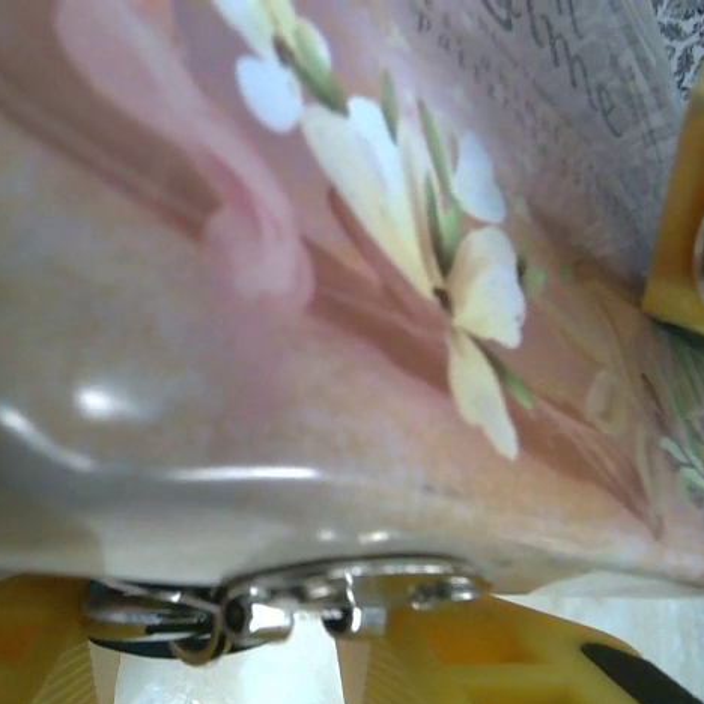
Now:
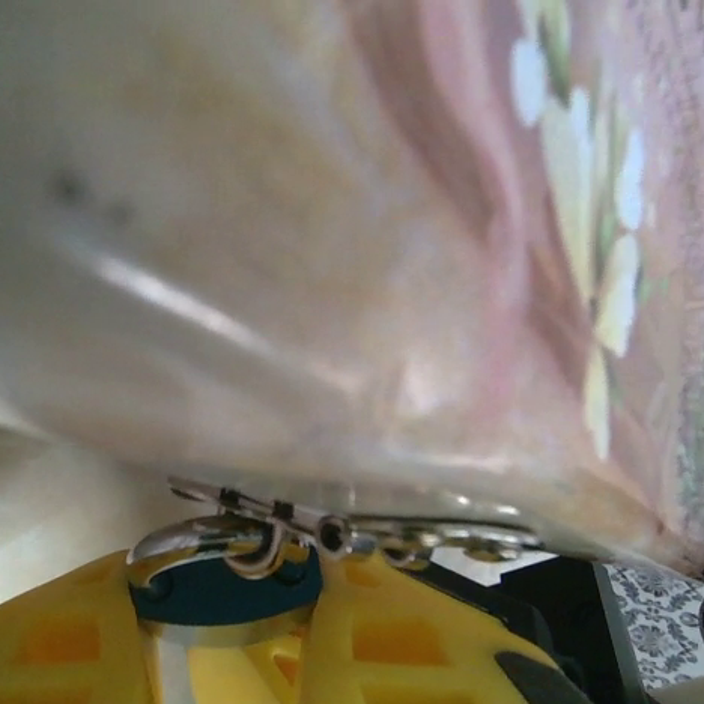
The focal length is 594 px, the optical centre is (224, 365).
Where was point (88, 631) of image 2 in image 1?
on the gripper
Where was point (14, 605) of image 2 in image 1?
on the gripper
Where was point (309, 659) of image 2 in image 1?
on the gripper
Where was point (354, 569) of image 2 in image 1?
moved
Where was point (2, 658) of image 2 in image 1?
on the gripper
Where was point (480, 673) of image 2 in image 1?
on the gripper
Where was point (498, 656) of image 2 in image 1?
on the gripper
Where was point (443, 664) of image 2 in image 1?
on the gripper
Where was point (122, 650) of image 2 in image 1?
on the gripper
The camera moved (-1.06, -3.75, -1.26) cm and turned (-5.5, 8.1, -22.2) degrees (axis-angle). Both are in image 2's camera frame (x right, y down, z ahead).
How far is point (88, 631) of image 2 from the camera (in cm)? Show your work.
Same point in image 1: it moves with the camera, so can't triangulate
Depth: about 7.1 cm
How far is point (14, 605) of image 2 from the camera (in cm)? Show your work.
Same point in image 1: it moves with the camera, so can't triangulate
Depth: about 7.3 cm
